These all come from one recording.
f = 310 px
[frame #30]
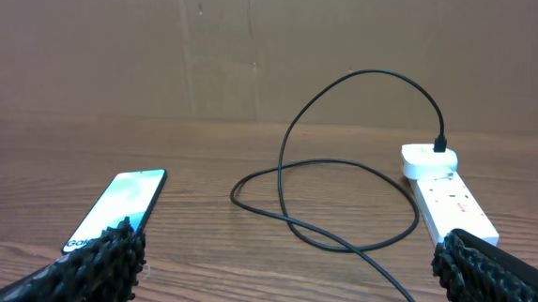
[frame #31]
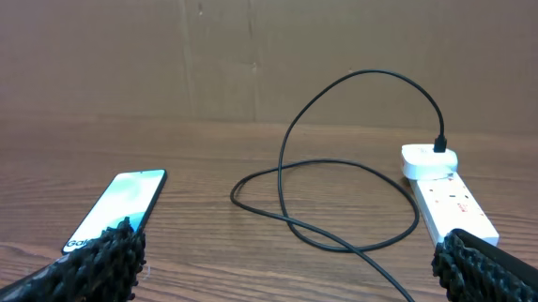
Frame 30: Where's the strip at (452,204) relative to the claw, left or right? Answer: Right.
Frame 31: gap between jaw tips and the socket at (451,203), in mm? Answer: 327 mm.
